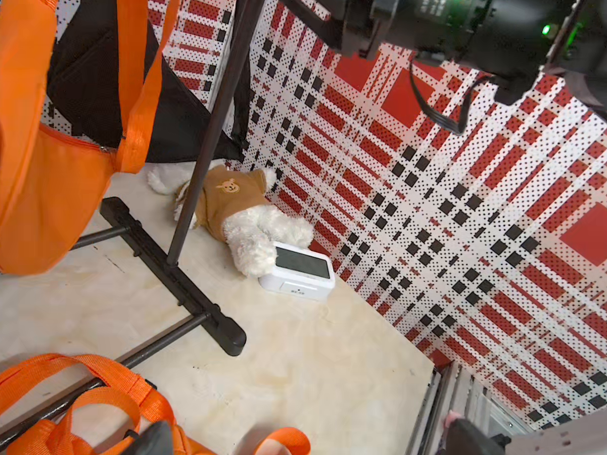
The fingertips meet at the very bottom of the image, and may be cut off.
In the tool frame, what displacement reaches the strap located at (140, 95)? Left 156 mm, up 68 mm, forward 274 mm
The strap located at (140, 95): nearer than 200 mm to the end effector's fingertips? No
